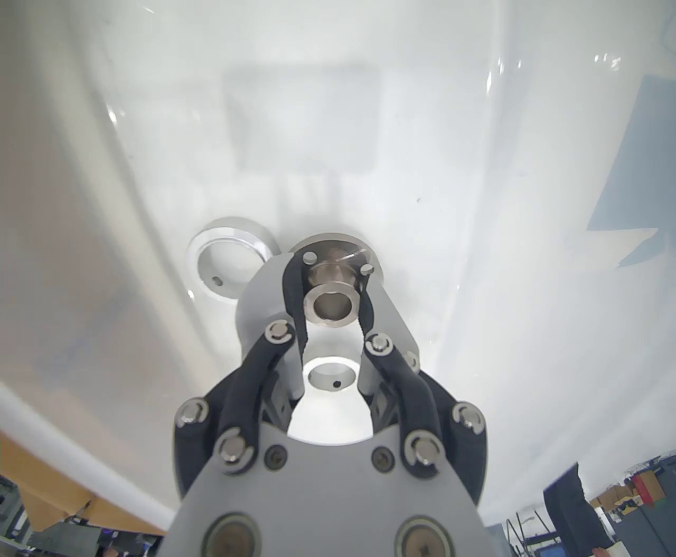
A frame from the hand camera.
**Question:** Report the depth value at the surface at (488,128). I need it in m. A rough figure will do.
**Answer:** Approximately 0.11 m.

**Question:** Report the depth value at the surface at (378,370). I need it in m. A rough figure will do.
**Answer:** Approximately 0.08 m.

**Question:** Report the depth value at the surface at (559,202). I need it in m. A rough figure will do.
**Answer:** Approximately 0.13 m.

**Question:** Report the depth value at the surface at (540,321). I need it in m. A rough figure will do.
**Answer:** Approximately 0.18 m.

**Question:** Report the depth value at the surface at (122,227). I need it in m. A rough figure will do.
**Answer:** Approximately 0.13 m.

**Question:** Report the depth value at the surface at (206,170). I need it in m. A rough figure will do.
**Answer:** Approximately 0.12 m.

